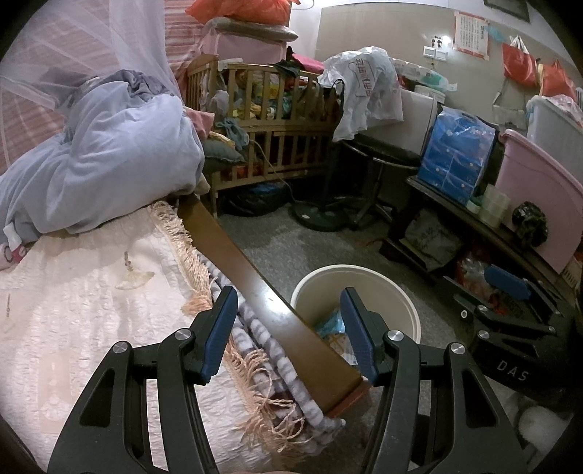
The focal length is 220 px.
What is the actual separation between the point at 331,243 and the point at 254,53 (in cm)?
118.1

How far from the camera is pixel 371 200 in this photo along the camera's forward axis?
1.320 m

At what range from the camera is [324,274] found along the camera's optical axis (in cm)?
47.1

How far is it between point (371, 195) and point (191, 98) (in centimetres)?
125.0

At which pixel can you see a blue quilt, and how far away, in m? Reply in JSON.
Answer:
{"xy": [120, 157], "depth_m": 0.295}

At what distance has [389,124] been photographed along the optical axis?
1.013m

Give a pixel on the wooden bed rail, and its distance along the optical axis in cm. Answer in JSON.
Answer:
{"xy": [233, 252], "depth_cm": 36.9}

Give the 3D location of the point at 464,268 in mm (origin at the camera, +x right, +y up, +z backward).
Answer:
(806, -136, -796)

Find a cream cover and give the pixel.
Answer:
(91, 292)

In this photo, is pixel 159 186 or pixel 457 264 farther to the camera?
pixel 457 264

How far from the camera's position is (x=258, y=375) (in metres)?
0.199

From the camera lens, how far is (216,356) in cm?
7.7

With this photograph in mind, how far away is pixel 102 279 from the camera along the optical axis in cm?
27.8

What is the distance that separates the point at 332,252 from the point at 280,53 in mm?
1225

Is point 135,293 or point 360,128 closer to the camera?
point 135,293

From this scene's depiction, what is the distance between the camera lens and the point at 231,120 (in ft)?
2.914

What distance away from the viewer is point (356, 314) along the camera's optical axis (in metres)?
0.090

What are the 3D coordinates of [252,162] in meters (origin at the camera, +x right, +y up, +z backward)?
(-0.188, 0.391, -1.107)

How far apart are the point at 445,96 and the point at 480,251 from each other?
2.856ft

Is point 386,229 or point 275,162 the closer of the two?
point 275,162
